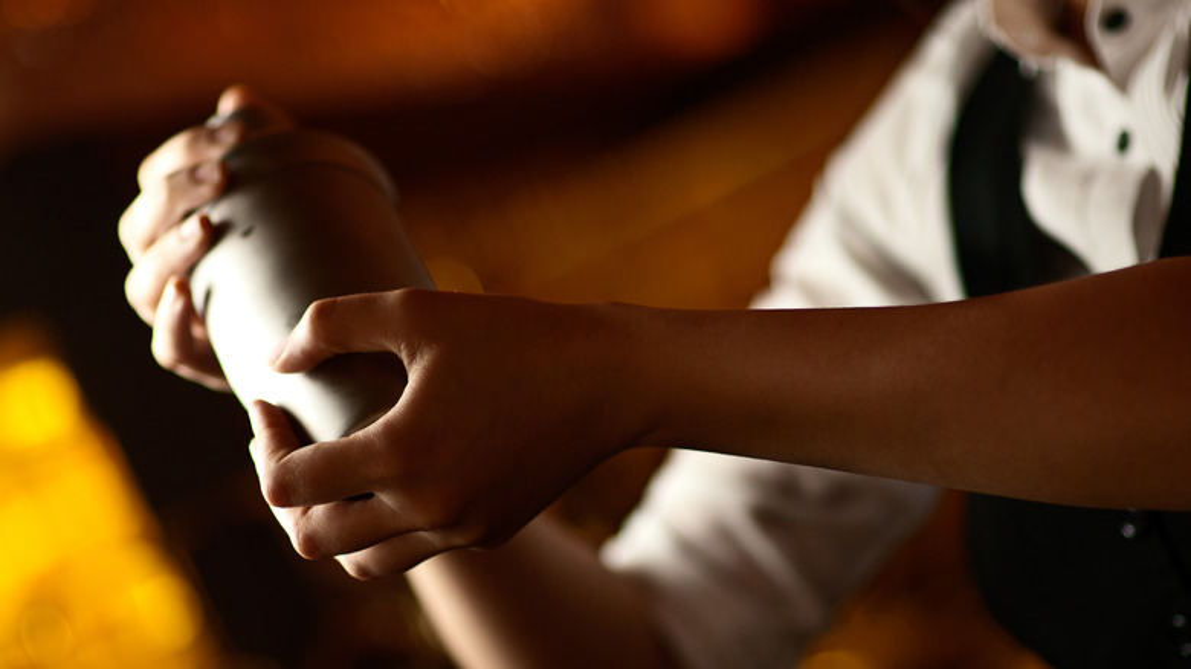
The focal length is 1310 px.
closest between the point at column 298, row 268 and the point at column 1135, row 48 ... The point at column 298, row 268
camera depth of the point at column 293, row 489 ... 19 inches
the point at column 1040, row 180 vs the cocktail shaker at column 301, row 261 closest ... The cocktail shaker at column 301, row 261
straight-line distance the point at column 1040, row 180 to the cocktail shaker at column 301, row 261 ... 17 inches
